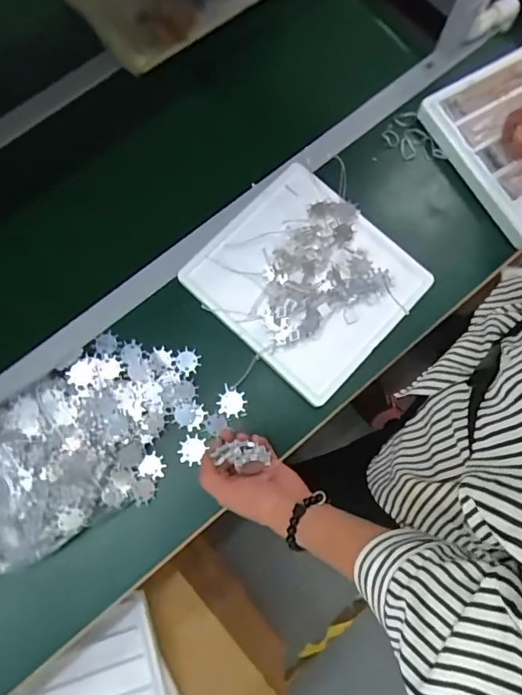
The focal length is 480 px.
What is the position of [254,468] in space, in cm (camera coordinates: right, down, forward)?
(-0.8, 14.5, 57.7)

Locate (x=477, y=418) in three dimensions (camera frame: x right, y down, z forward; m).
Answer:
(0.192, 0.063, 0.428)

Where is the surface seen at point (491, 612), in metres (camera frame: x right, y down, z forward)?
(0.145, 0.166, 0.304)

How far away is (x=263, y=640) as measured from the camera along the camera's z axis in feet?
4.081

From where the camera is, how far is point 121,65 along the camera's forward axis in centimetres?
76.1

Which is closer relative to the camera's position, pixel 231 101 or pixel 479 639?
pixel 479 639

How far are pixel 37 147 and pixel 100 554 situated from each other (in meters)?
0.611

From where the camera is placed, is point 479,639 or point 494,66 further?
point 494,66

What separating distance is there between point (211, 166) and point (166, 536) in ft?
2.235

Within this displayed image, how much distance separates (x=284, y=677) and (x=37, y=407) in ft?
3.343

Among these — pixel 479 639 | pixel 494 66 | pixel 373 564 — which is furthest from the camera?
pixel 494 66

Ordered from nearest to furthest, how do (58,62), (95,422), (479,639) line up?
(479,639)
(95,422)
(58,62)

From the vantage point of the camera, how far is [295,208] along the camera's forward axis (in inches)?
27.80

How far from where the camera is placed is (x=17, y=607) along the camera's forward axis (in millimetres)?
610

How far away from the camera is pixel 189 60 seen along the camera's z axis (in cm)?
79.5

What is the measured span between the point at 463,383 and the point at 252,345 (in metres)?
0.283

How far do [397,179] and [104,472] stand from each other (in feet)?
2.008

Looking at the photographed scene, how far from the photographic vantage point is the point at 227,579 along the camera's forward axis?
4.233ft

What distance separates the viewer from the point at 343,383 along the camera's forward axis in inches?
25.96

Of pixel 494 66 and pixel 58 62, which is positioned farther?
pixel 58 62

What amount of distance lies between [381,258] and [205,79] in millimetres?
455

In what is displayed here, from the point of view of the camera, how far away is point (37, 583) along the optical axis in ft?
2.026

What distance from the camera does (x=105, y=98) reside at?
771mm
